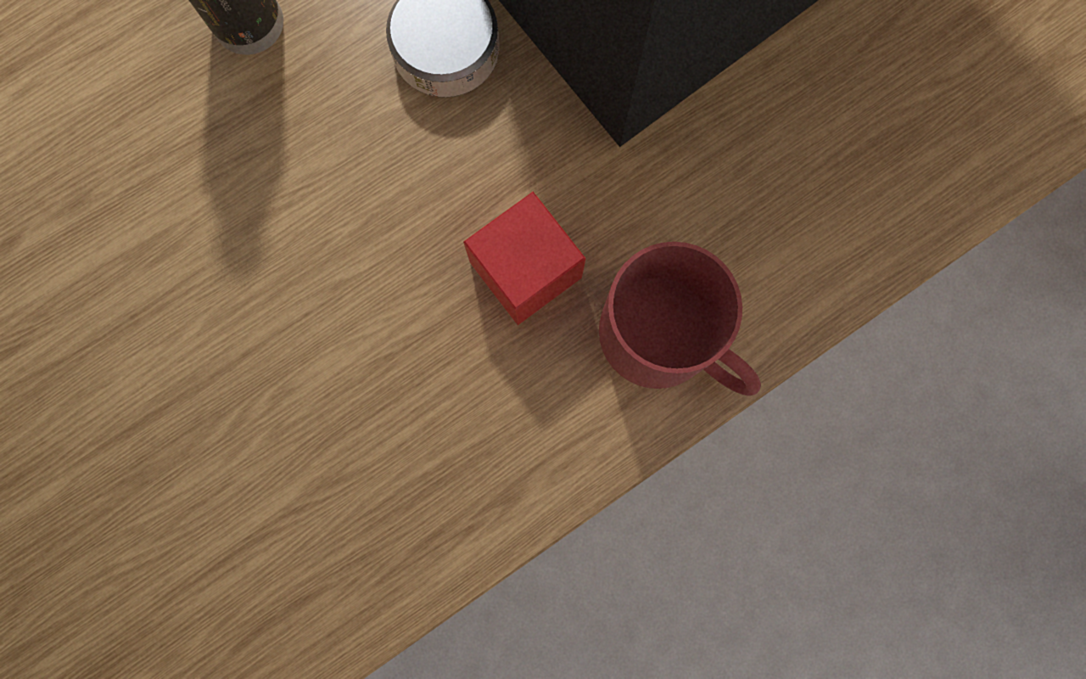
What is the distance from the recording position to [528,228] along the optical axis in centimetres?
59.8

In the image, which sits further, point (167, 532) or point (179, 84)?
point (179, 84)

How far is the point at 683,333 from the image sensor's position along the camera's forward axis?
0.644 metres

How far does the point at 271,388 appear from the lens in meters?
0.640

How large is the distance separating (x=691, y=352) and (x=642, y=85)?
0.196m

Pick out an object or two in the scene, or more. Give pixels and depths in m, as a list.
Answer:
- mug [674,319]: 0.645 m

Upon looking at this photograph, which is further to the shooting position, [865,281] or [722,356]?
[865,281]

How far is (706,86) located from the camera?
26.77 inches

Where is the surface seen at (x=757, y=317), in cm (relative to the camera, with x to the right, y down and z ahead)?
(16.2, -1.6, 65.0)

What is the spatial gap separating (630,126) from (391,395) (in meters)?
0.269

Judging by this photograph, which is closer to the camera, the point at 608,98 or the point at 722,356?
the point at 722,356

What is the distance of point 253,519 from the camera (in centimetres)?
62.4

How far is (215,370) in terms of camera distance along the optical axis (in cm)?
64.2

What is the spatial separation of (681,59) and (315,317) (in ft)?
1.065

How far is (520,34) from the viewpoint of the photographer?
0.687 meters

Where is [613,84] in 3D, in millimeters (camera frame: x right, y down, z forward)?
(49, -177, 597)

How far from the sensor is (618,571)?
153.1 centimetres

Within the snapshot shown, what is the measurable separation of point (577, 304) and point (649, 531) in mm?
979
